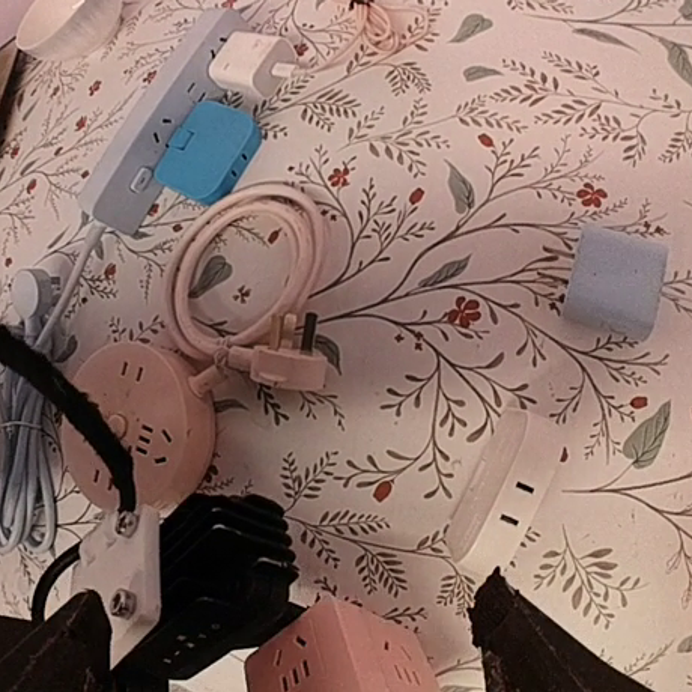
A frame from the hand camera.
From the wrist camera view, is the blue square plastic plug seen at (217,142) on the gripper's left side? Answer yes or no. Yes
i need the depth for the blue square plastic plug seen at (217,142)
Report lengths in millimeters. The blue square plastic plug seen at (217,142) sits about 299 mm away.
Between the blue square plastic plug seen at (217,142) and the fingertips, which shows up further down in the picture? In the picture, the fingertips appear further down.
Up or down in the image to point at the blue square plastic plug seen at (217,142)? Up from the camera's view.
